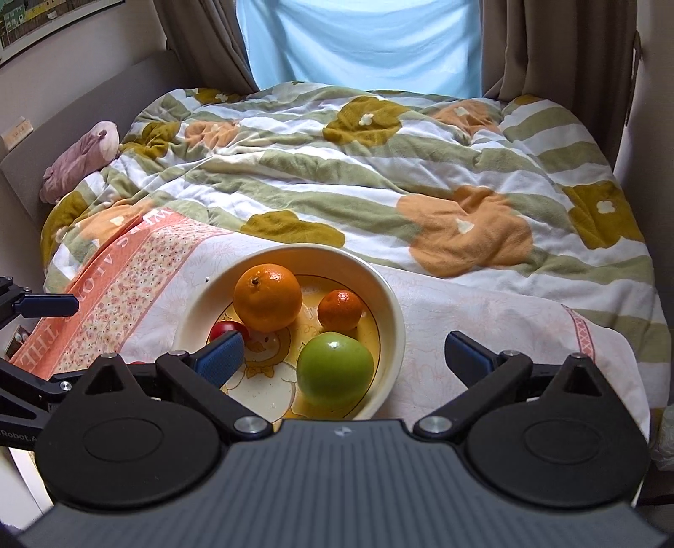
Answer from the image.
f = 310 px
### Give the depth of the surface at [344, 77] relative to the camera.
1333 millimetres

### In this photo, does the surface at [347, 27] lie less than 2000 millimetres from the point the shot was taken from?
yes

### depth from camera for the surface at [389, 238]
598 millimetres

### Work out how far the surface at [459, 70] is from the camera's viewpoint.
1117 millimetres

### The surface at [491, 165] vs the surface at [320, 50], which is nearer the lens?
the surface at [491, 165]

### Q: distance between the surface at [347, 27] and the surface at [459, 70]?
545 millimetres

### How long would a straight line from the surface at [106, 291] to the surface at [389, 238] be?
500 millimetres

